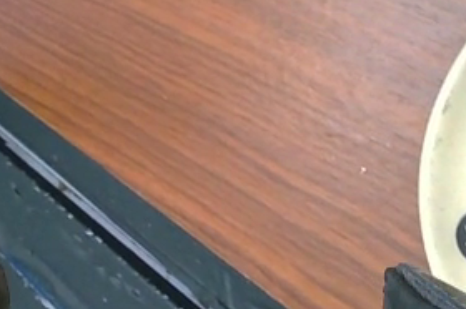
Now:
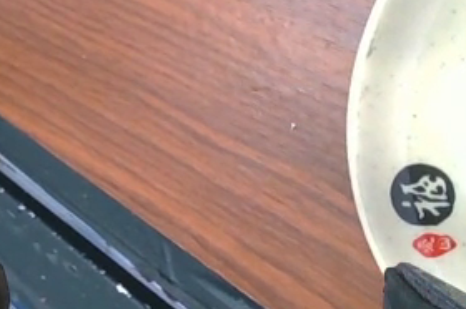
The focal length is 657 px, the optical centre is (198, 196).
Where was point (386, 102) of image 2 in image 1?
[457, 152]
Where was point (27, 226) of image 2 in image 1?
[93, 251]
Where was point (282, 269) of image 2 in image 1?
[343, 301]
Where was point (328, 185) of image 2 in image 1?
[393, 224]
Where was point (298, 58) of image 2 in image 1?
[372, 110]
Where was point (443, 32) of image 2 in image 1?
out of view
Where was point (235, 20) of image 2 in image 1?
[314, 73]
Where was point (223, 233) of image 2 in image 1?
[289, 265]
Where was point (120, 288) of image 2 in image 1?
out of view
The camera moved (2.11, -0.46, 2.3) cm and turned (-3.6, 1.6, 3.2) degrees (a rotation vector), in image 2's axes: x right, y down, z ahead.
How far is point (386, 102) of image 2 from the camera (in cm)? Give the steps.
Match in image 1: (457, 152)
Lens distortion: small
Corrected for the turn = (457, 152) rotated by (3.6, -1.6, -3.2) degrees = (434, 97)
Shift in x = 434 - 386 = 48 px
Pixels from centre = 434 - 198 = 236 px
Depth = (focal length · move right - pixels from centre · move ahead) / shift = (657 · 2.11 - 236 · 2.3) / 48 = (1386.27 - 542.8) / 48 = 843.47 / 48 = 17.6 cm
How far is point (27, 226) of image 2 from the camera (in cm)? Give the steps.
Match in image 1: (93, 251)
Lens distortion: small
Corrected for the turn = (93, 251) rotated by (3.6, -1.6, -3.2) degrees = (77, 216)
Shift in x = 77 - 27 = 50 px
Pixels from centre = 77 - 198 = -121 px
Depth = (focal length · move right - pixels from centre · move ahead) / shift = (657 · 2.11 - (-121) · 2.3) / 50 = (1386.27 - (-278.3)) / 50 = 1664.57 / 50 = 33.3 cm
